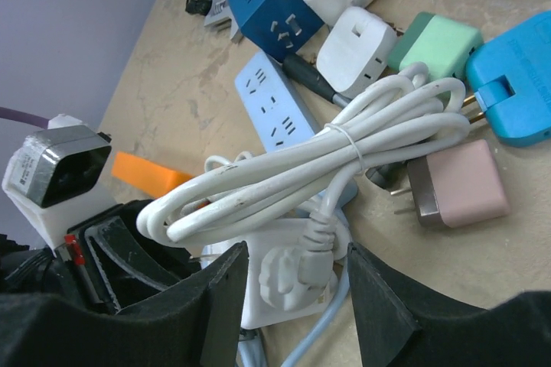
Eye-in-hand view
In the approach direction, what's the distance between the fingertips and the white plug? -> approximately 0.005 m
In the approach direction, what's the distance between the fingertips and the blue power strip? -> approximately 0.155 m
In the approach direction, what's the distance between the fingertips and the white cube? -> approximately 0.159 m
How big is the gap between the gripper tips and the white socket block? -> approximately 0.041 m
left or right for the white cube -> right
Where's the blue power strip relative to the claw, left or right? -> left
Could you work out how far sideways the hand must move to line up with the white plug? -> right 0.004 m
